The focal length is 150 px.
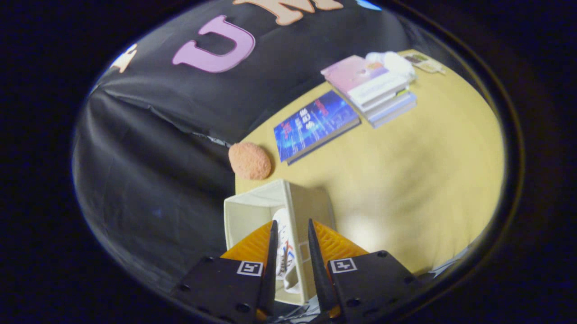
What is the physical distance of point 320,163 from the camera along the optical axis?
0.372 metres

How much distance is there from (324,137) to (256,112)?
44.3 centimetres

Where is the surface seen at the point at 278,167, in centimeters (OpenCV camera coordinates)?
(-4.3, -0.1, 45.4)

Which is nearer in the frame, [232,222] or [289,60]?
[232,222]

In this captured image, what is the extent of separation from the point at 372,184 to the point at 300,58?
1.845 ft

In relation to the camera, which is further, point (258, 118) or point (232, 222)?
point (258, 118)

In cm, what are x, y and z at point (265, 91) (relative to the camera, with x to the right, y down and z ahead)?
(-11.5, -38.0, 54.9)

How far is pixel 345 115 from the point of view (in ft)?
1.087

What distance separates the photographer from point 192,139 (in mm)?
630

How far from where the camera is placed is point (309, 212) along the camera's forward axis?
0.772 ft

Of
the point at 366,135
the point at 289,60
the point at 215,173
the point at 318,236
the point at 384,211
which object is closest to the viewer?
the point at 318,236

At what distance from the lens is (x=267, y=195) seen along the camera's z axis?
0.902 ft

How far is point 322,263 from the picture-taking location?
7.4 cm

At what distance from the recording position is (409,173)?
24.0cm

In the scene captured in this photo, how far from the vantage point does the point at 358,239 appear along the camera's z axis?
0.270 metres

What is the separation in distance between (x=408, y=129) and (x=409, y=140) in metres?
0.031

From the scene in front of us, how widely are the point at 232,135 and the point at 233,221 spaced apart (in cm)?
59.2
